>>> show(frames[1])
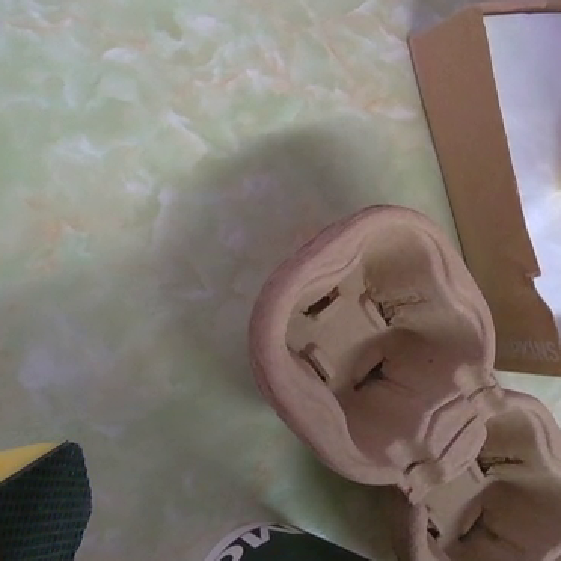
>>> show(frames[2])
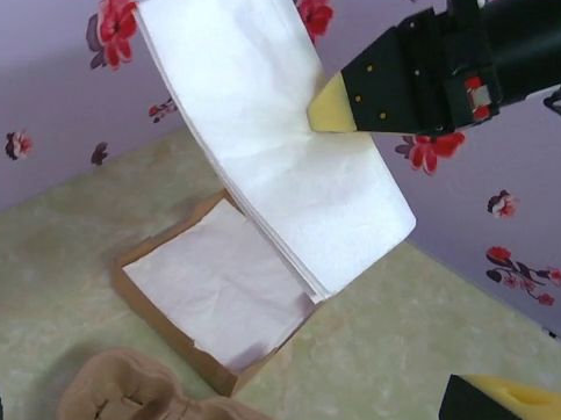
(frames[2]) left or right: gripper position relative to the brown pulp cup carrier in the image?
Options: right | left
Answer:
right
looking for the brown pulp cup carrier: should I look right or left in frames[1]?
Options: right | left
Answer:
right
